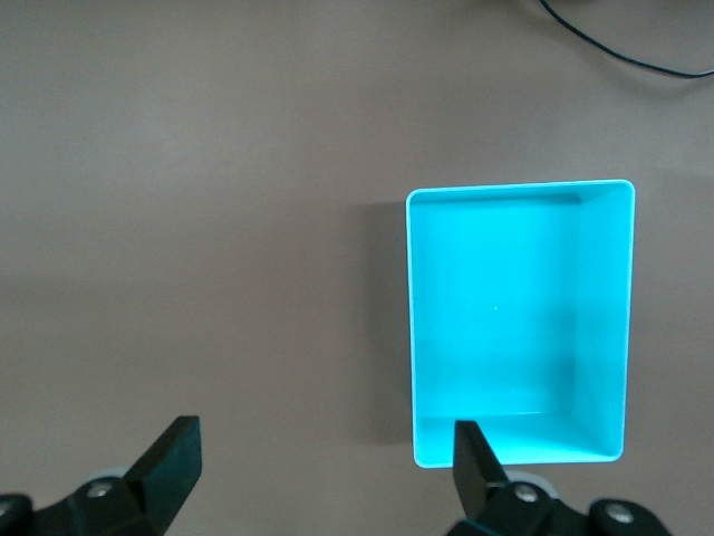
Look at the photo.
**Question:** Please report the distance between the lens and the surface at (276, 191). A rough figure will do.
**Answer:** Approximately 56 cm.

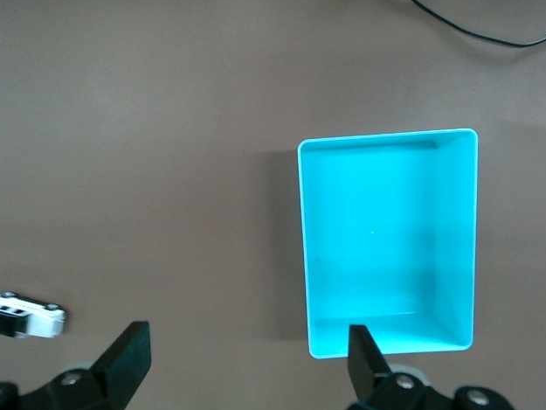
**Question:** Please report the distance between the lens and the surface at (266, 260). A rough figure will do.
**Answer:** Approximately 59 cm.

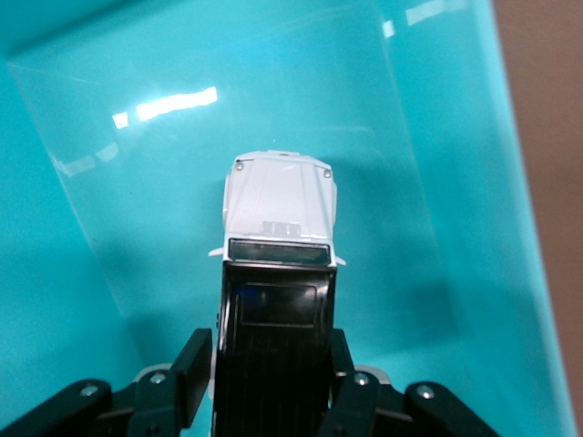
**Question:** Please report the distance between the lens and the surface at (200, 119). A rough figure will do.
**Answer:** Approximately 21 cm.

